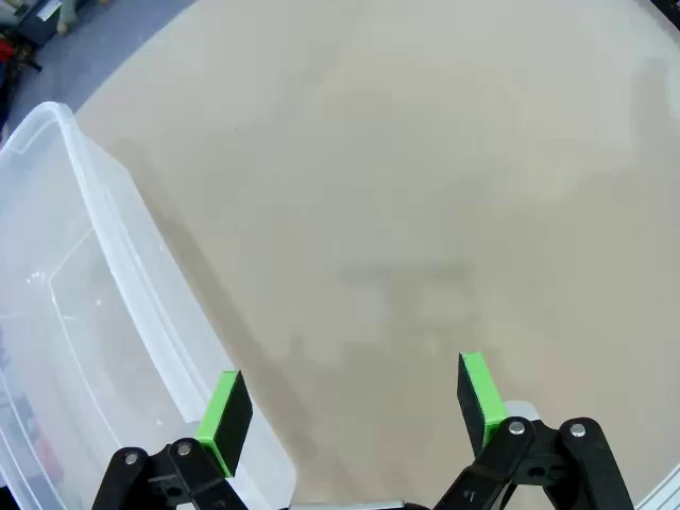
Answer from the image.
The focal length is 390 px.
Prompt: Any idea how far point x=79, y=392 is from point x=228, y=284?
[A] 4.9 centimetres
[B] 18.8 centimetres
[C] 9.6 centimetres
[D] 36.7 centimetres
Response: B

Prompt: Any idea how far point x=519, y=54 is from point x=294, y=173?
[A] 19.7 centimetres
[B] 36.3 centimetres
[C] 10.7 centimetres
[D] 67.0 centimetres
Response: A

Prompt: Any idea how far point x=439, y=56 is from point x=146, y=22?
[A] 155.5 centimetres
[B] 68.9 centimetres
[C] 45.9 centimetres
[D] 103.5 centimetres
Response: A

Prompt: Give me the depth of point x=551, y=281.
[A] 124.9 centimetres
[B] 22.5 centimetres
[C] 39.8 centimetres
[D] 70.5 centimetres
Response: B

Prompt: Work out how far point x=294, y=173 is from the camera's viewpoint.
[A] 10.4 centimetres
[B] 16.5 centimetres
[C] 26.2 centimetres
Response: C

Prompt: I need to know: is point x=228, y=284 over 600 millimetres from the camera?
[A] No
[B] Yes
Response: A

